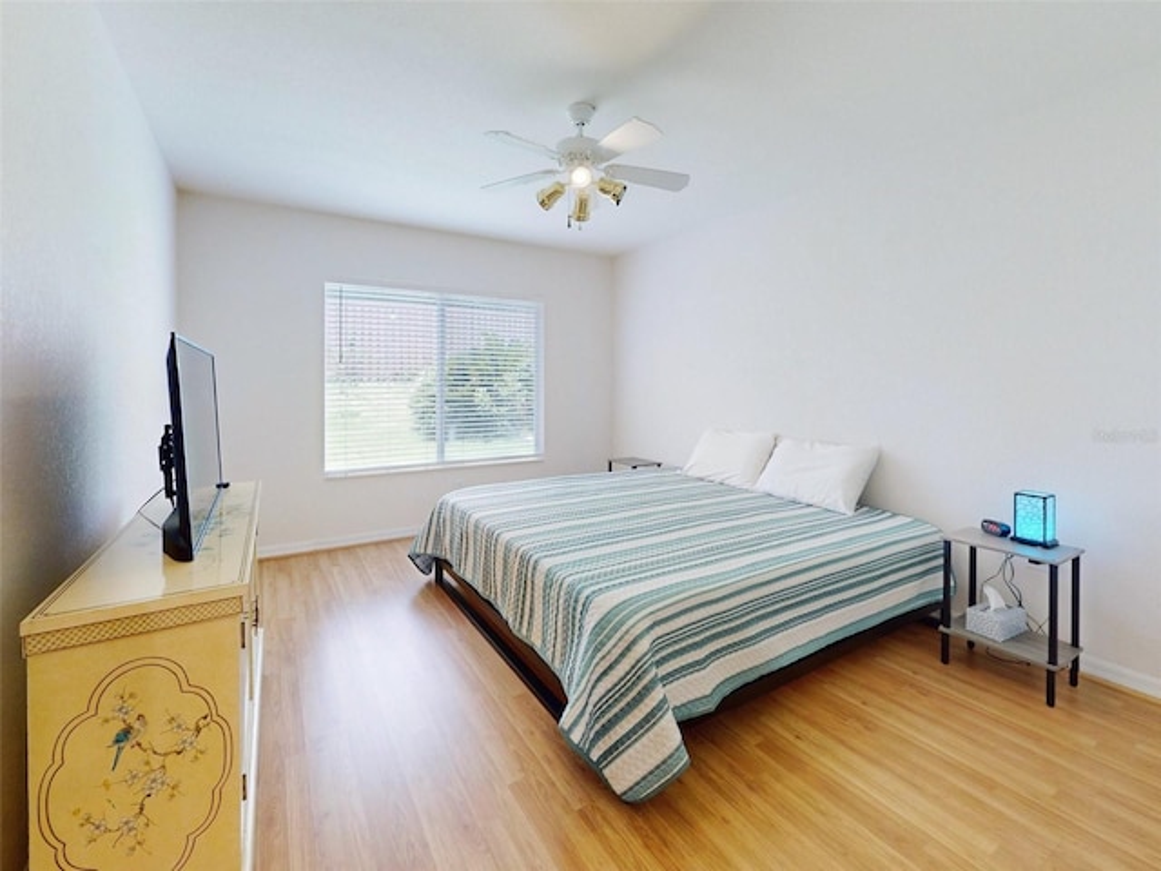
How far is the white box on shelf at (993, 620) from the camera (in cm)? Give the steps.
Endpoints: (965, 620), (1028, 626)
True size: about 28.1 cm
Apparent size = sqrt((1028 - 965)^2 + (626 - 620)^2) = 63 px
Focal length: about 530 px
Distance from the camera = focal length * true size / apparent size = 530 * 28.1 / 63 = 236.4 cm
